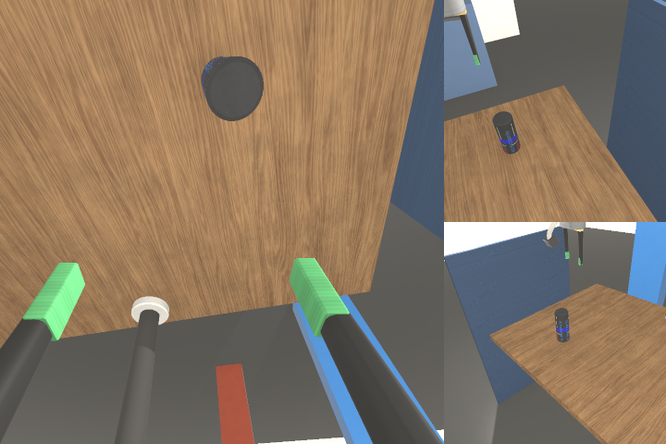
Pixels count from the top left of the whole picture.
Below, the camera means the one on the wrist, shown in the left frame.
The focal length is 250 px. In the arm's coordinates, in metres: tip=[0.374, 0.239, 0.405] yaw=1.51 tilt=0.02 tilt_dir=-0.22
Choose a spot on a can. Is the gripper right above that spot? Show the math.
Can: at (232, 87)
Where the gripper would land: (190, 109)
Offset right in the picture: about 0.041 m
Offset up in the picture: about 0.040 m
Picture right, in the arm's axes = (cos(yaw), sin(yaw)) = (cos(1.51), sin(1.51)) = (0.061, 0.998)
Picture up, in the arm's axes = (-sin(yaw), cos(yaw)) = (-0.998, 0.061)
Move = offset right * picture right + offset up * picture up = 0.041 * (0.061, 0.998) + 0.040 * (-0.998, 0.061) = (-0.037, 0.043) m
New position = tip + move = (0.374, 0.239) + (-0.037, 0.043) = (0.337, 0.282) m
Length of the move = sqrt((-0.037)^2 + 0.043^2) = 0.057 m
Lined up (within 0.02 m)? 0.057 >= 0.02, so no
